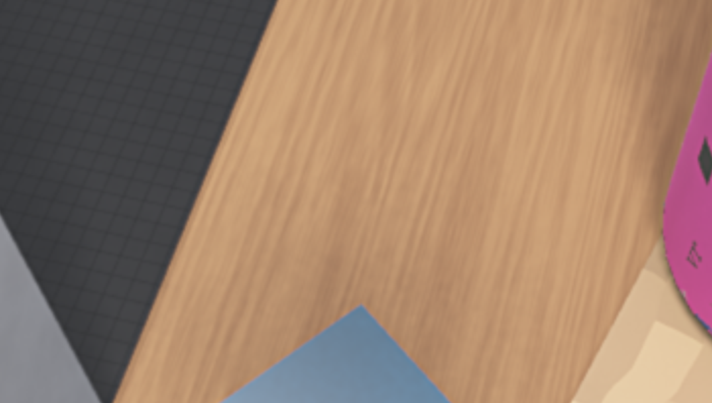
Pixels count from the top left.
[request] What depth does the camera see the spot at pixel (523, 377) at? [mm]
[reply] 240 mm
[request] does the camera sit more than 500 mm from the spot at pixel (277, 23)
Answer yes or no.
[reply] No
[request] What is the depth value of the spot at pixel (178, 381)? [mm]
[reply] 243 mm
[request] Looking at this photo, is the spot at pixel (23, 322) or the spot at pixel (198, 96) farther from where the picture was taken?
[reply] The spot at pixel (198, 96)
